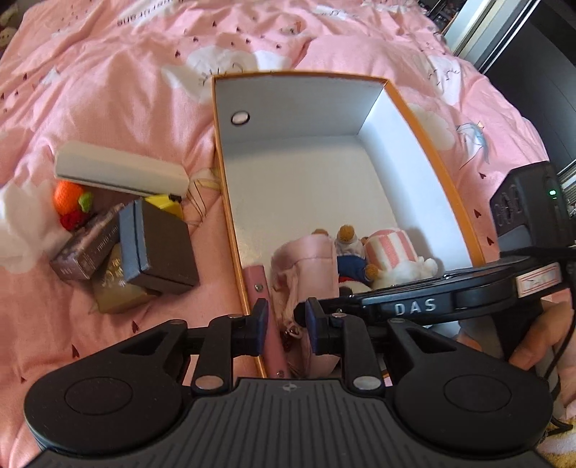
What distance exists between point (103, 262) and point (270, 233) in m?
0.177

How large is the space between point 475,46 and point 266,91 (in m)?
2.054

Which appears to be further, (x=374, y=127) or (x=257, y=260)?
(x=374, y=127)

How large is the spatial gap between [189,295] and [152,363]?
0.197 m

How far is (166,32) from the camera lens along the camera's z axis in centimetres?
39.6

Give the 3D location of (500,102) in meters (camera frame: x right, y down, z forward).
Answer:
(0.508, -0.337, 0.438)

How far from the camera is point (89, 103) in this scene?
9.24 inches

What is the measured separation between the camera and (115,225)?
21.9 cm

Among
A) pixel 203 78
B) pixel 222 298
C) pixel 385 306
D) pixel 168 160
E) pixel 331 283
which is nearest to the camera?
pixel 385 306

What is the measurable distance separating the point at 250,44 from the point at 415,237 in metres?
0.430

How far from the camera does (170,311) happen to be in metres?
0.242

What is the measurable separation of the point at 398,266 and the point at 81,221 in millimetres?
319

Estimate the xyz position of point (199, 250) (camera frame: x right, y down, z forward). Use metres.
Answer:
(-0.093, 0.008, 0.272)

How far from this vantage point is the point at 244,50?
38.6cm

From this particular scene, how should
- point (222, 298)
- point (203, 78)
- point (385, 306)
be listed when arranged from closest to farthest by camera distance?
1. point (385, 306)
2. point (222, 298)
3. point (203, 78)

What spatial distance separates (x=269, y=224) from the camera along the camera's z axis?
30.0cm

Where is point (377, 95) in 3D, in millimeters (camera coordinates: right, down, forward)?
(111, -187, 297)

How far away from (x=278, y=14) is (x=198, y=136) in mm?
439

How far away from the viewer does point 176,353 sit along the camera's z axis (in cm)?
7.7

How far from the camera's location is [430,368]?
6.2cm

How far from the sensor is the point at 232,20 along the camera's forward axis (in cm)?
41.8

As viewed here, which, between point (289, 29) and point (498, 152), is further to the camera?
point (289, 29)
